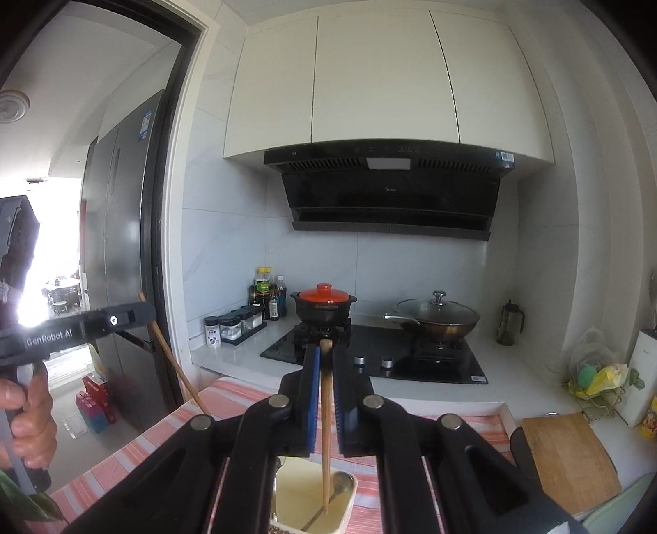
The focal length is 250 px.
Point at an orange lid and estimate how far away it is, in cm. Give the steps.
Pixel: (325, 293)
Edges: (302, 291), (348, 294)
Apparent span = sqrt((348 - 302)**2 + (294 - 291)**2) = 46 px
Actual span ~ 17.6 cm
Distance = focal length * actual span / apparent span = 250 * 17.6 / 46 = 95.7 cm
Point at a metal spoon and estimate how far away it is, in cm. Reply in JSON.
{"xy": [343, 482], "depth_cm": 28.8}
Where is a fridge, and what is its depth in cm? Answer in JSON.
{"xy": [113, 258], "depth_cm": 83.5}
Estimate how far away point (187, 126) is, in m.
0.637
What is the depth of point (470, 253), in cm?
99.1
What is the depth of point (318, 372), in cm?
10.4
